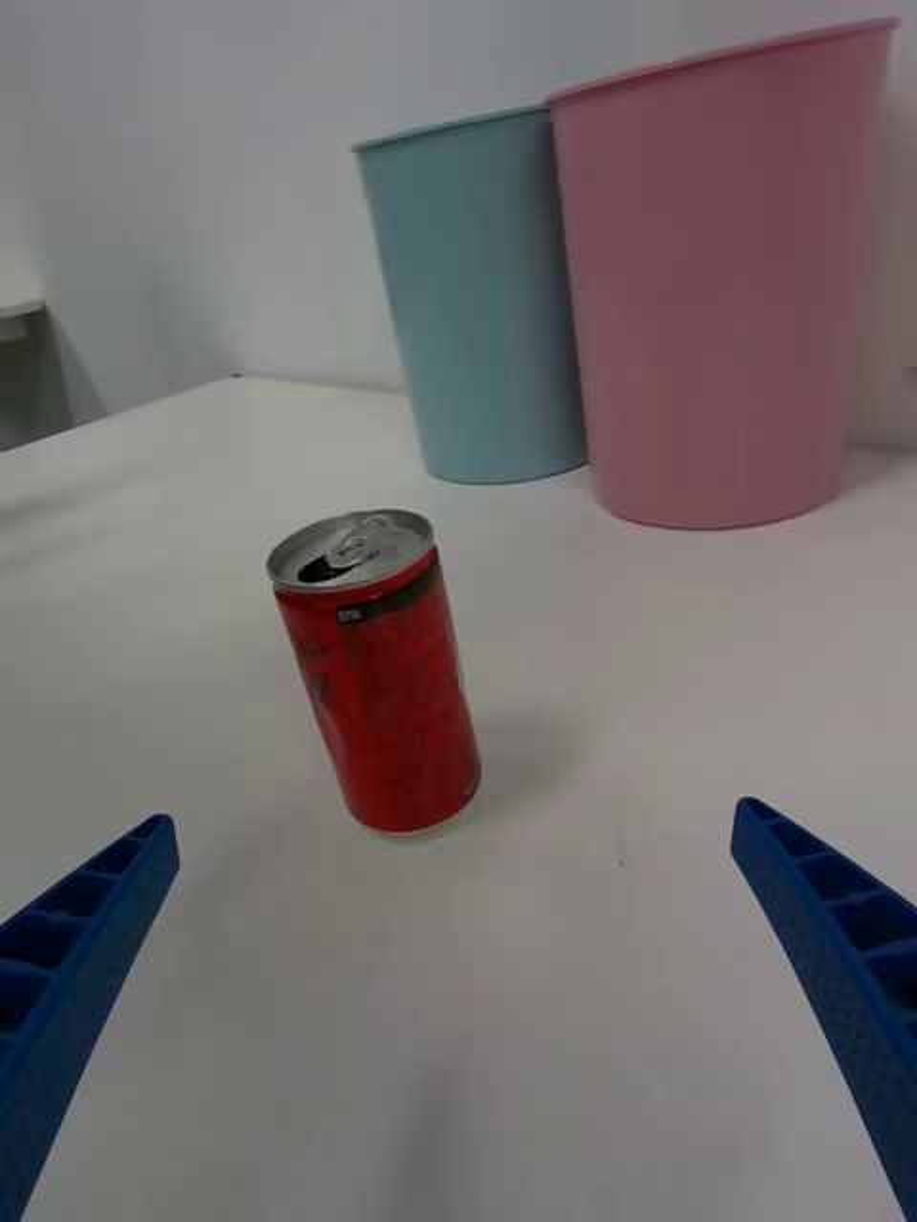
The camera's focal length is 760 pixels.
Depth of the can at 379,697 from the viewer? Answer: Roughly 0.23 m from the viewpoint.
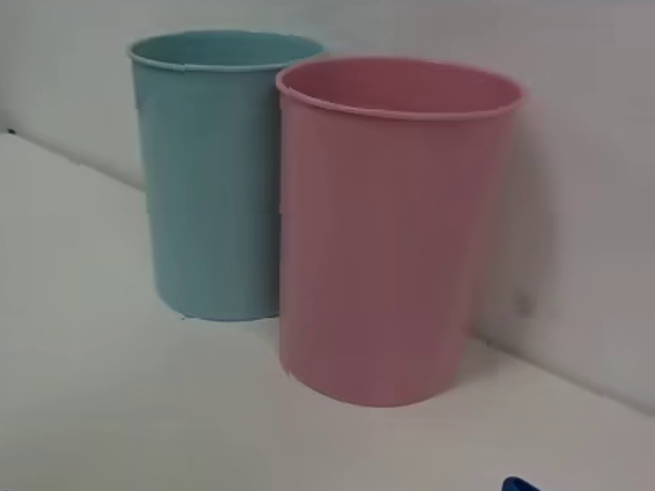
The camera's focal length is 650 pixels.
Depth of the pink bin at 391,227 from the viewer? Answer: Roughly 0.40 m from the viewpoint.
